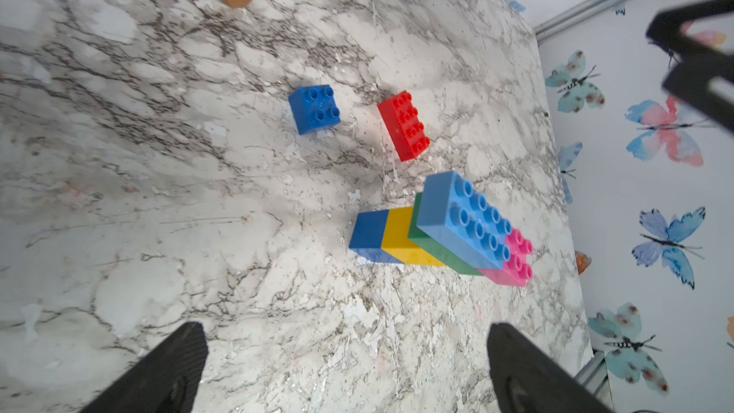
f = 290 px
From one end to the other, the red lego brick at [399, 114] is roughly 6.3 centimeters.
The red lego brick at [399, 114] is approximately 3.4 centimeters in width.
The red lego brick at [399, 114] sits 30.4 centimeters from the camera.
